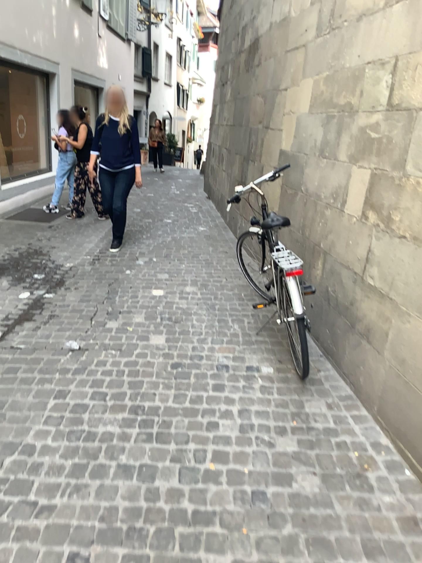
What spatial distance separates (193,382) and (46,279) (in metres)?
2.19

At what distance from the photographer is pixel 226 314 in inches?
144

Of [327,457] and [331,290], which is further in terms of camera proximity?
[331,290]

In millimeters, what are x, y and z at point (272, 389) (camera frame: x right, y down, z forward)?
(359, 655, 2672)

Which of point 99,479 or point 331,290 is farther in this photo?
point 331,290

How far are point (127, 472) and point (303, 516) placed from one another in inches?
29.6

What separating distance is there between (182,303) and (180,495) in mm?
2053

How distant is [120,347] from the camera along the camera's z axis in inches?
122

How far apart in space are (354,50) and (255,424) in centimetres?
231

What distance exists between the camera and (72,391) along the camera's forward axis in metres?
2.58

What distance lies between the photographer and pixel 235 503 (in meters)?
1.87

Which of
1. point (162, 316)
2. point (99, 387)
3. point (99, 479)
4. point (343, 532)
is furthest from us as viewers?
point (162, 316)

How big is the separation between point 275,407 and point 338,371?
1.89ft

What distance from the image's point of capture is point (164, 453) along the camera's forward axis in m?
2.14

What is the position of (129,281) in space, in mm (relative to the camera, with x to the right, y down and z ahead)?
(-743, 57, 4289)

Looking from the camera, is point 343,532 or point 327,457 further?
point 327,457

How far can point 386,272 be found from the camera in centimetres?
239

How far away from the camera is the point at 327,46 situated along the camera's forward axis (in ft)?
10.9

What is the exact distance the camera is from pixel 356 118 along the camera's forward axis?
9.22 ft

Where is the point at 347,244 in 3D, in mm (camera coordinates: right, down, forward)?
(843, -192, 2857)

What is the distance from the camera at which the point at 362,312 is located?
8.54 feet

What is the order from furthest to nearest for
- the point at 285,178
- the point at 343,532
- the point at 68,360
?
the point at 285,178 > the point at 68,360 > the point at 343,532

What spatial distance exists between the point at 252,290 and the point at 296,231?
712mm
